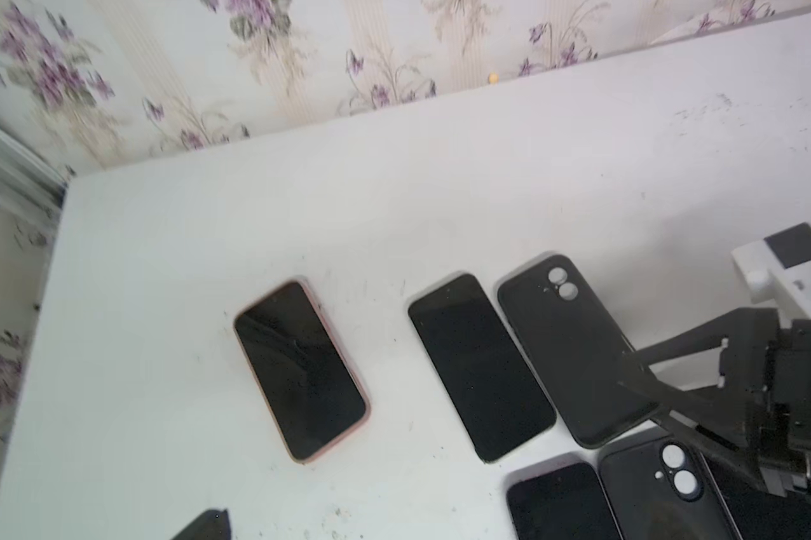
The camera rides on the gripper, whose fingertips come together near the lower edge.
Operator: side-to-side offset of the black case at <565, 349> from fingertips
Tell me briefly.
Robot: Maybe 10.5 centimetres to the right.
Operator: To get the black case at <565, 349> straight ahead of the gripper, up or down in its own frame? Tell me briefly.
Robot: The gripper should go down.
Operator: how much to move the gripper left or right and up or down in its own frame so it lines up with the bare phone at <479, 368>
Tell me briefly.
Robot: You'd move 3.2 centimetres to the right and 13.2 centimetres down.
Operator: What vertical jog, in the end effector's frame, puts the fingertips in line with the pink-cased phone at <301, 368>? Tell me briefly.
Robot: Move 14.0 centimetres down.
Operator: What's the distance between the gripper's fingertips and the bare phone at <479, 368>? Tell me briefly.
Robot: Roughly 26.9 centimetres.
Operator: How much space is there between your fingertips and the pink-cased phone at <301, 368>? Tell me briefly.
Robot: 30.7 centimetres from the fingertips.
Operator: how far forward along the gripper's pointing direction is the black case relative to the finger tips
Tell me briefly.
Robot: 24.1 centimetres in the pointing direction.
